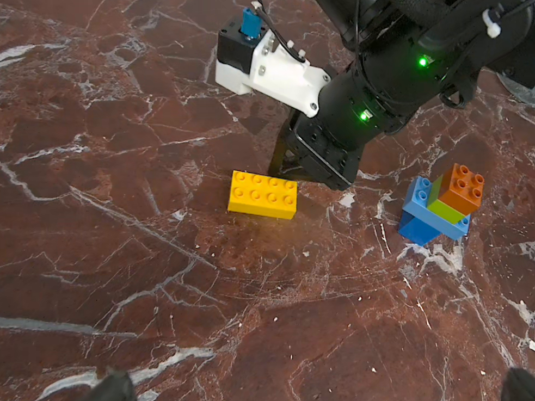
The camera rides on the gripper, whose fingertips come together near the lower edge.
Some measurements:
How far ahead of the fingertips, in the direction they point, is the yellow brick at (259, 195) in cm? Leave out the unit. 24
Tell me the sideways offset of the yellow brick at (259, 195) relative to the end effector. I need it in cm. left: 5
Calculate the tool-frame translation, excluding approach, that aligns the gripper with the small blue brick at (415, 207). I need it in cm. right: 10, down: 10
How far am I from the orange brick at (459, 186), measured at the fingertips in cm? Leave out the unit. 27
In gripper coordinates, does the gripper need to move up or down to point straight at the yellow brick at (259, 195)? down
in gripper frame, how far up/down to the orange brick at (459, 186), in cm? down: 6
